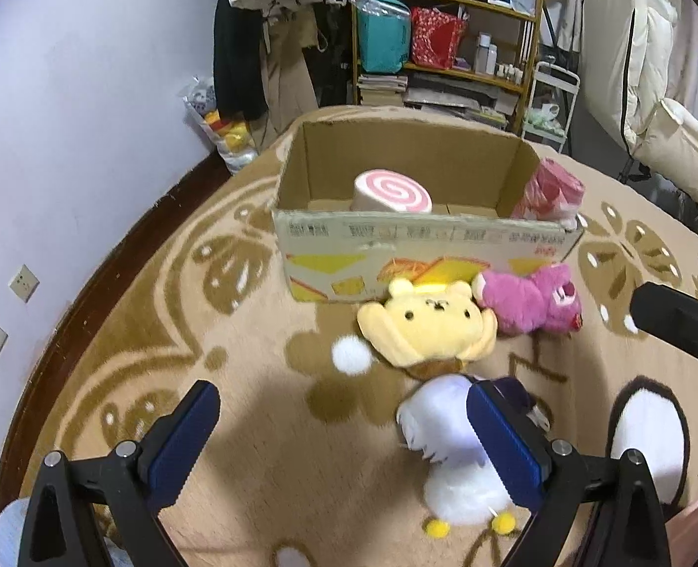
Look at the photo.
Between the spot at x=530, y=449 and the spot at x=576, y=254, what's closest to the camera? the spot at x=530, y=449
What is the Euclidean distance between the spot at x=336, y=278 and the spot at x=143, y=340? In centimeters, please. 21.1 centimeters
Which would the camera see as farther away: the spot at x=336, y=278 or the spot at x=431, y=528? the spot at x=336, y=278
